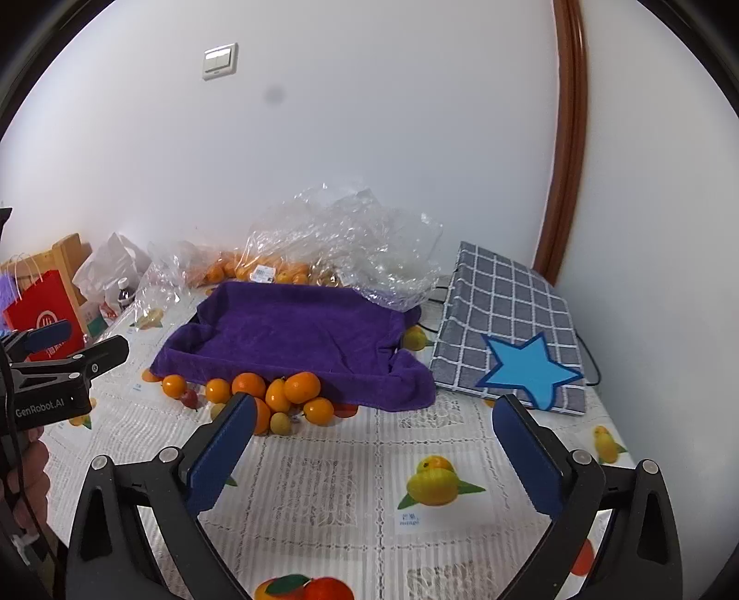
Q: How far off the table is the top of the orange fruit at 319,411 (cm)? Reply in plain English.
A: It reaches 2.6 centimetres.
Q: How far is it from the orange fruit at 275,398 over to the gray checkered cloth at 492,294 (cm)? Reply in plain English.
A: About 38.5 centimetres.
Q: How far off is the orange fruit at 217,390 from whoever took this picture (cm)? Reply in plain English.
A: The camera is 29.5 centimetres from the orange fruit at 217,390.
